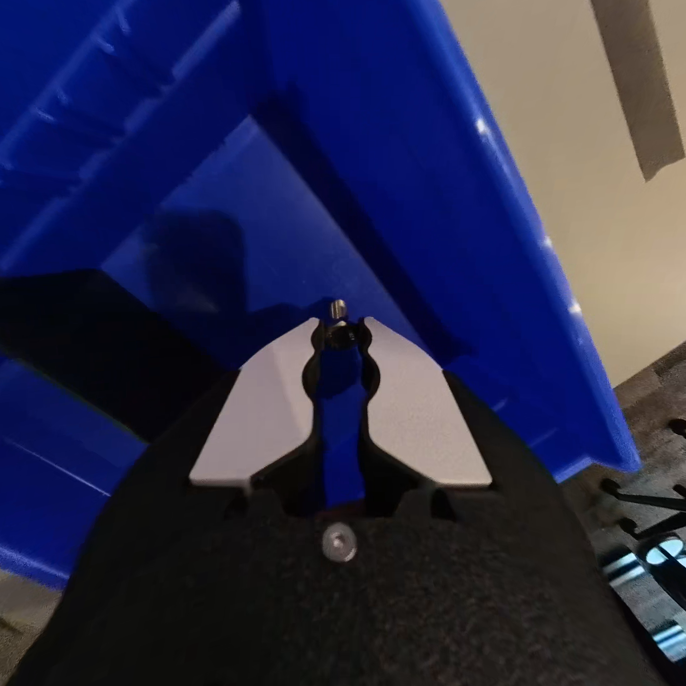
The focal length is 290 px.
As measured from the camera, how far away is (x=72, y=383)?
4.04 inches

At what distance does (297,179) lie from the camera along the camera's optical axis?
15.0 cm

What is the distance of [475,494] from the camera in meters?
0.061

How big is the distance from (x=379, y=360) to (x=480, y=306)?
0.057 m

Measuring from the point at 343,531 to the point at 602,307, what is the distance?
24.4 centimetres

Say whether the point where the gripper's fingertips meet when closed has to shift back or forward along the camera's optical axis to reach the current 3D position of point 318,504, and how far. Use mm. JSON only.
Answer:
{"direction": "forward", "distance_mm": 31}

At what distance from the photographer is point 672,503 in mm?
1247

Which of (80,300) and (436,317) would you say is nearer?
(80,300)

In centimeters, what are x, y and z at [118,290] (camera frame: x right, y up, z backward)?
(-11.9, 2.8, -15.3)

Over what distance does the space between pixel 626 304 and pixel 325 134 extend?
0.230 meters

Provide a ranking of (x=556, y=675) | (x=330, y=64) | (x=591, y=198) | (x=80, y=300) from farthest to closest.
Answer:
(x=591, y=198)
(x=80, y=300)
(x=330, y=64)
(x=556, y=675)

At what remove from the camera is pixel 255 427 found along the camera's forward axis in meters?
0.074

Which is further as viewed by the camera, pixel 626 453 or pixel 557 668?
pixel 626 453

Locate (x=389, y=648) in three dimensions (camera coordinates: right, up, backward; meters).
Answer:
(0.006, -0.041, -0.039)

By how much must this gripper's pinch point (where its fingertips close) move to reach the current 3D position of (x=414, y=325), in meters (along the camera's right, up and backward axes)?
(0.047, 0.002, -0.044)

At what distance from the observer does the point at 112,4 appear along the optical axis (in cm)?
6.5

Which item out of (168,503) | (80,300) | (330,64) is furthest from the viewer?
(80,300)

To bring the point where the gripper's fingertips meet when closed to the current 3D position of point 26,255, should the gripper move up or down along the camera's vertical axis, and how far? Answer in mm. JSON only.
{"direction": "up", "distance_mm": 23}

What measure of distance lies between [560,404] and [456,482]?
0.280ft

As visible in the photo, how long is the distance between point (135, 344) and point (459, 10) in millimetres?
219

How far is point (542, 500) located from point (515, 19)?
207 mm

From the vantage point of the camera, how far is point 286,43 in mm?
97

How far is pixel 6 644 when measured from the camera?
1.312 metres

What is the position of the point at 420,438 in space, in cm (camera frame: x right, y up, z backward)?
(1.9, -2.4, -7.2)

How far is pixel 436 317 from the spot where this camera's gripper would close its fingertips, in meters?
0.074

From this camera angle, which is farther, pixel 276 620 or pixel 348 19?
pixel 348 19

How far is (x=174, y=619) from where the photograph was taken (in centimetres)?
4.1
